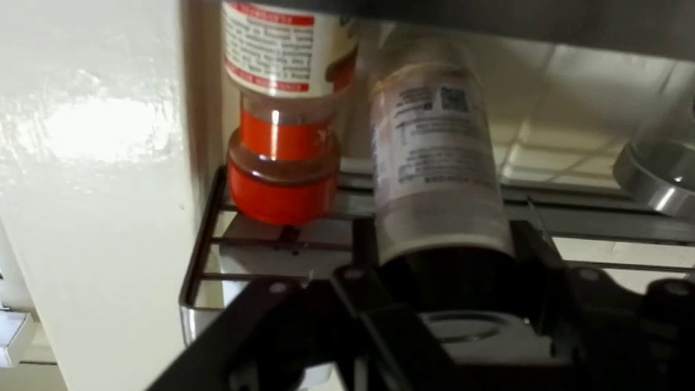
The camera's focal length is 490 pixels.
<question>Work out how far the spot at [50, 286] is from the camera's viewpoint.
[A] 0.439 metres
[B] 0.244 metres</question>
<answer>B</answer>
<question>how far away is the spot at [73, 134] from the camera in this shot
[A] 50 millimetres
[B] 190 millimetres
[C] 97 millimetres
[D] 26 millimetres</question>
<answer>B</answer>
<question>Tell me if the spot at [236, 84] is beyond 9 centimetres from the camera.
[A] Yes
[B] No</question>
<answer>A</answer>
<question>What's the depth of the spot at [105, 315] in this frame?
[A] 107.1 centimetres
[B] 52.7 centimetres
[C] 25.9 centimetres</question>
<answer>C</answer>
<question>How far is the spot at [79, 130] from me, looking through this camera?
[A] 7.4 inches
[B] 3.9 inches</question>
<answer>A</answer>
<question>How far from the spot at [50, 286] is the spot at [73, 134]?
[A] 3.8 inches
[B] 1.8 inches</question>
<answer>A</answer>
